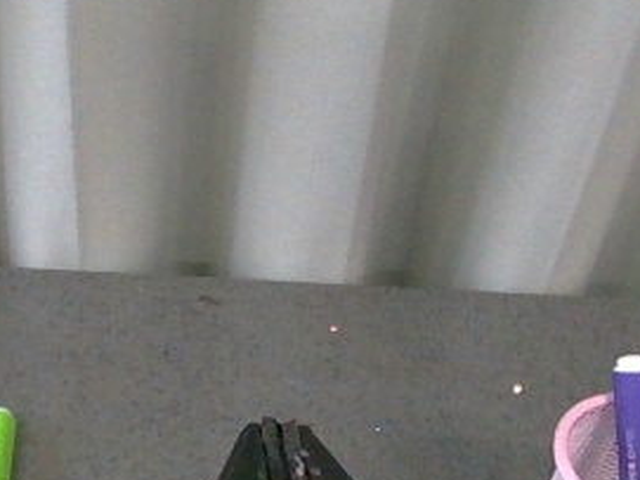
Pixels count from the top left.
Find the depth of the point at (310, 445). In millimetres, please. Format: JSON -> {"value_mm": 93}
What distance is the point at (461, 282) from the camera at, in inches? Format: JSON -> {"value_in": 26}
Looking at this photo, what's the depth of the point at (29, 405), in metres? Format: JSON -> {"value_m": 0.49}
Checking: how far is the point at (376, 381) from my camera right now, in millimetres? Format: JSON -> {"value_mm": 552}
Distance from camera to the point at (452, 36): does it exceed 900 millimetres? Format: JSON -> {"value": false}
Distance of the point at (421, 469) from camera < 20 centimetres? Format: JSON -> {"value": false}
